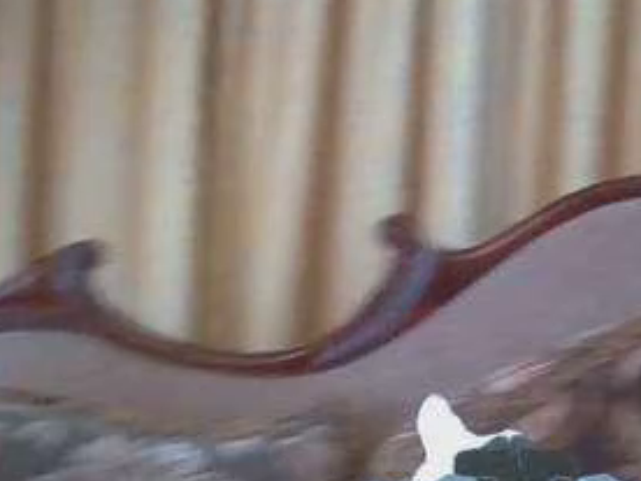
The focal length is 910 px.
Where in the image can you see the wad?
(433,431)

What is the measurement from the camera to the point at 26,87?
2224 mm

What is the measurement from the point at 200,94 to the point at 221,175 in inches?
7.57

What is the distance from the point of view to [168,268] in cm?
217.7

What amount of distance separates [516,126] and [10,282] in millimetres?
1135

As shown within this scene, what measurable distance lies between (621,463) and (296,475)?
49.6 centimetres

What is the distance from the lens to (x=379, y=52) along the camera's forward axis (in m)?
2.111

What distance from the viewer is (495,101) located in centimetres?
208.5

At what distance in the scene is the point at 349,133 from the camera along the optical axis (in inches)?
84.71

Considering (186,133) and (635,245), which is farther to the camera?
(186,133)

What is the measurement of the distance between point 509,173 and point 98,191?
96.7cm

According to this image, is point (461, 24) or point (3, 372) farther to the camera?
point (461, 24)

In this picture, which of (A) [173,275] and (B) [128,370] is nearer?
(B) [128,370]

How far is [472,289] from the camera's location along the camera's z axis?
160.9cm

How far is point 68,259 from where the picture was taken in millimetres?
1697

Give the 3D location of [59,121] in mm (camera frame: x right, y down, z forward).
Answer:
(-594, -275, 2232)

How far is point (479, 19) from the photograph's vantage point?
2.053m

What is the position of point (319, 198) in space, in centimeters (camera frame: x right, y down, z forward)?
(0.5, -9.8, 216.4)
